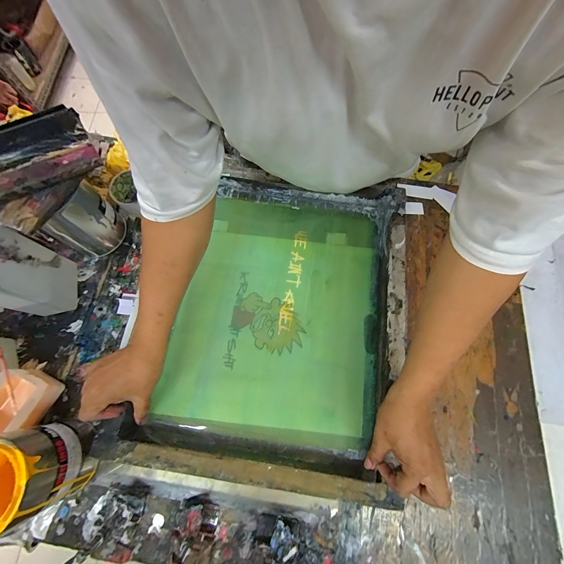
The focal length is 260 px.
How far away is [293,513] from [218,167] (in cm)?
51.3

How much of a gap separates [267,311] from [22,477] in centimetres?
37.2

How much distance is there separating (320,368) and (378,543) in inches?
10.24

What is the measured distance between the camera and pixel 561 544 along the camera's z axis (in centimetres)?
40.0

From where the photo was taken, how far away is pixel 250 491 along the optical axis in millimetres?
422

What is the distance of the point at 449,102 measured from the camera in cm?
22.8

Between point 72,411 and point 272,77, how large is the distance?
1.853 feet

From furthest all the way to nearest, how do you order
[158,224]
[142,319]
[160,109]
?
[142,319]
[158,224]
[160,109]

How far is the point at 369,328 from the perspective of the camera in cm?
49.2

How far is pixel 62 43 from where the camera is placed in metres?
1.830

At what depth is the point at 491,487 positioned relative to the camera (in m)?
0.421

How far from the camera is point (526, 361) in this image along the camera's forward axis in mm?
478

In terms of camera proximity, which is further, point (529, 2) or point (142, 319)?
point (142, 319)

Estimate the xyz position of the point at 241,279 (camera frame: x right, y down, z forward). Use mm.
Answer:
(-79, -6, 524)

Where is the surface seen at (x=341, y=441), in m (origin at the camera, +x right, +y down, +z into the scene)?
(0.098, 0.262, 0.436)

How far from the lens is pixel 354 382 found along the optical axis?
46.1cm

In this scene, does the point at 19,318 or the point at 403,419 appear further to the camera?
the point at 19,318

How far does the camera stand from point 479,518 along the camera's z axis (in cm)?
40.7

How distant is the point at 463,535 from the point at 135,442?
0.513m

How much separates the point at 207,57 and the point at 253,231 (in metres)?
0.366

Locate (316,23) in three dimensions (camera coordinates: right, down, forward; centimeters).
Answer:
(2.5, -18.4, 18.9)

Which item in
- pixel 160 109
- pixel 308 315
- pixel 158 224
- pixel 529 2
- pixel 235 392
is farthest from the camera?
pixel 308 315
